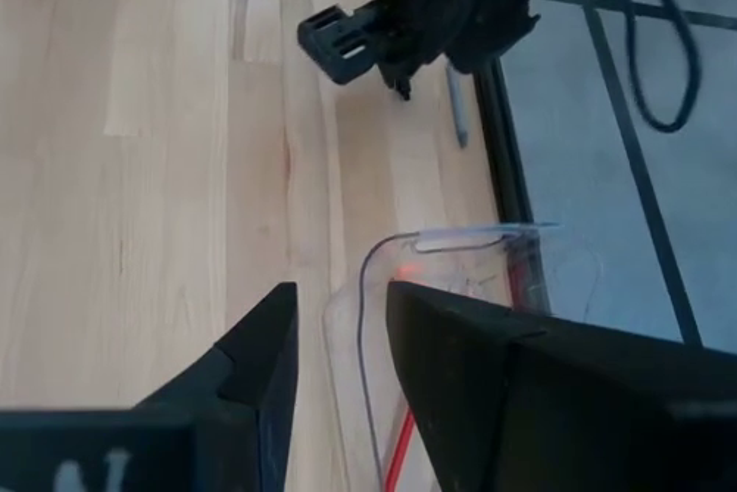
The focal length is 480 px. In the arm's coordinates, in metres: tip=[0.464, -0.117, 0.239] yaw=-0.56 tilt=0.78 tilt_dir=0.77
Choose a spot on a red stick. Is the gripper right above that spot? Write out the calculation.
Red stick: pixel (400, 444)
Spot straight below the gripper: (234, 383)
Offset right in the picture ≈ 0.121 m
Offset up in the picture ≈ -0.039 m
Picture right, in the arm's axes = (cos(yaw), sin(yaw)) = (cos(-0.56), sin(-0.56)) = (0.847, -0.531)
Picture up, in the arm's axes = (-sin(yaw), cos(yaw)) = (0.531, 0.847)
Move = offset right × picture right + offset up × picture up = 0.121 × (0.847, -0.531) + (-0.039) × (0.531, 0.847) = (0.082, -0.097) m
Goal = tip + move = (0.464, -0.117) + (0.082, -0.097) = (0.546, -0.214) m
Distance to move = √(0.082² + (-0.097)²) = 0.127 m
Lined up (within 0.02 m)? 0.127 ≥ 0.02, so no
